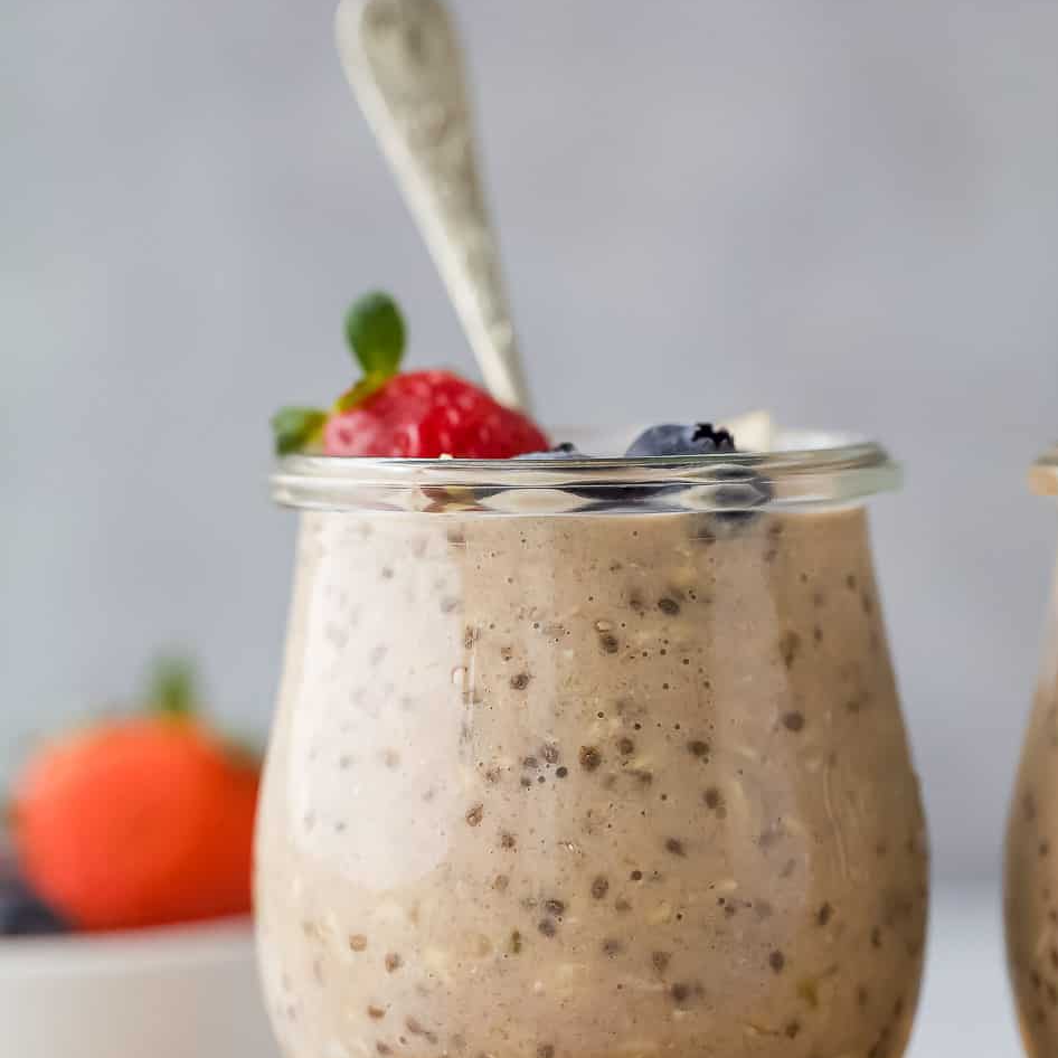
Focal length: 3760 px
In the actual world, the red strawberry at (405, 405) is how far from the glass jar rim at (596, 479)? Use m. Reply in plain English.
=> The red strawberry at (405, 405) and the glass jar rim at (596, 479) are 0.033 m apart.
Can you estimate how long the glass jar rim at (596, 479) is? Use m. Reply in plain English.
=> End to end, the glass jar rim at (596, 479) spans about 0.069 m.
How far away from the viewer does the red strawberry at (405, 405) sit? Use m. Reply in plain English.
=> The estimated depth of the red strawberry at (405, 405) from the camera is 0.432 m.
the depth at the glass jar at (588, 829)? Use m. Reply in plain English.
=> The glass jar at (588, 829) has a depth from the camera of 0.409 m.
